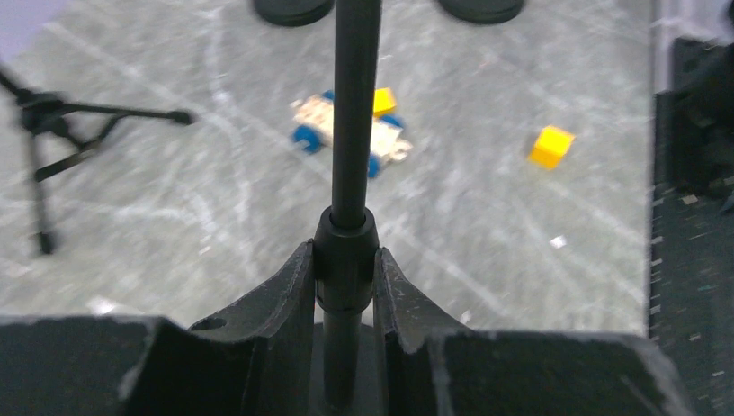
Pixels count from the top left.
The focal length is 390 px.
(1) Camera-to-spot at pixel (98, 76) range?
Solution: The camera is 0.437 m from the spot at pixel (98, 76).
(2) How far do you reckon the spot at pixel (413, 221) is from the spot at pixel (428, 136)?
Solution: It's about 0.094 m.
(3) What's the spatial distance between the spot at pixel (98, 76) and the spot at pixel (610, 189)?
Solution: Looks like 0.552 m.
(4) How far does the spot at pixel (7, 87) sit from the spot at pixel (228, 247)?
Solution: roughly 0.204 m
